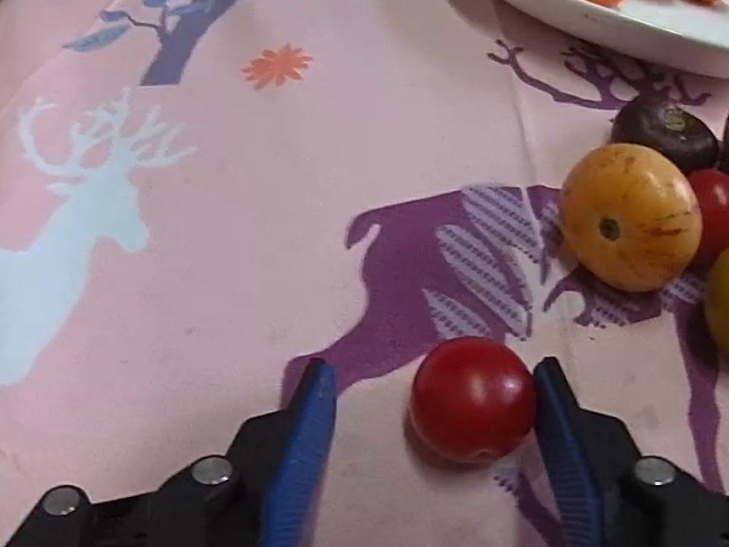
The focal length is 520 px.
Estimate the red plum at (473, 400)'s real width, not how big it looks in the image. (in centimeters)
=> 2.8 cm
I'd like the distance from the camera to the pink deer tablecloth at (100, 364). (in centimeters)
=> 12.9 cm
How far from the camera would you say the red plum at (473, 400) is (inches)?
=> 4.3 in
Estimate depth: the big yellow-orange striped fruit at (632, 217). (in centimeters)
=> 13.2 cm
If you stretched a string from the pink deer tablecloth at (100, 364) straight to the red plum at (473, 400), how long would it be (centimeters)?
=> 10.9 cm
